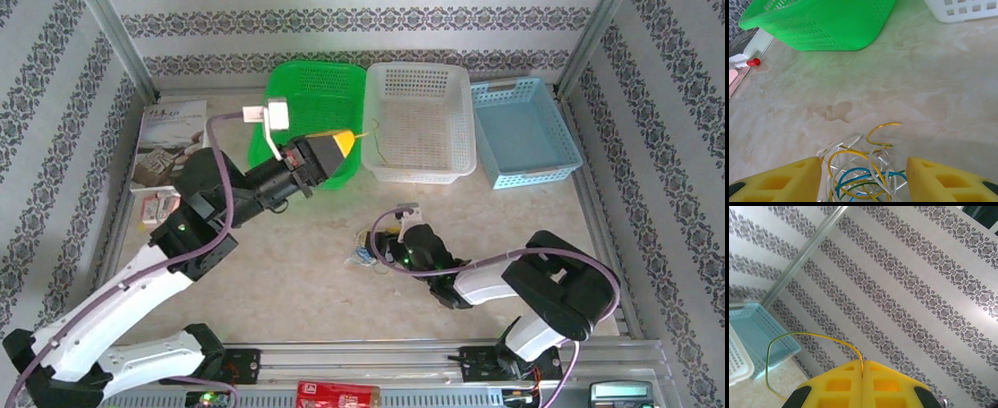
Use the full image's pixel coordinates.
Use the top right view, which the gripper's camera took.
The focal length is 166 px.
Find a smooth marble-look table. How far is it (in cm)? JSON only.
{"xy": [918, 84], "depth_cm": 16.0}
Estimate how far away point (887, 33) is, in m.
0.222
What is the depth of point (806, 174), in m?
0.071
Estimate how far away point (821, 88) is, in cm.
23.3
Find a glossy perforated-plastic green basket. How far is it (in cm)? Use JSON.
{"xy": [813, 25], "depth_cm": 18.6}
